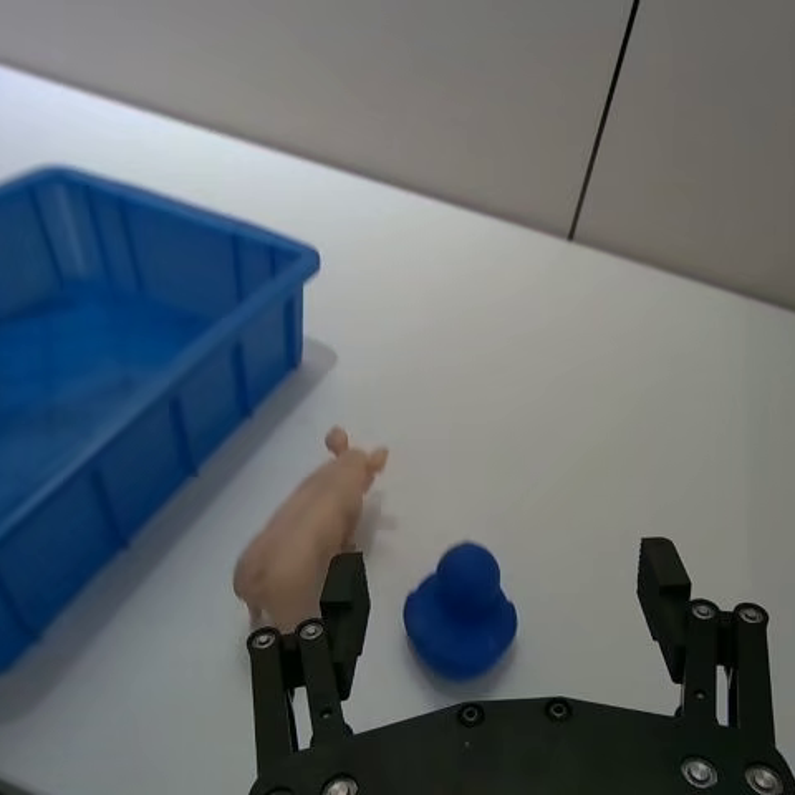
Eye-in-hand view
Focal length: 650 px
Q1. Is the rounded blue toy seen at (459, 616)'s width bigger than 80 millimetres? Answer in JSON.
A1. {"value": false}

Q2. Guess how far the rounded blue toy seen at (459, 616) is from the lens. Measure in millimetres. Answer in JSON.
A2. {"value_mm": 258}

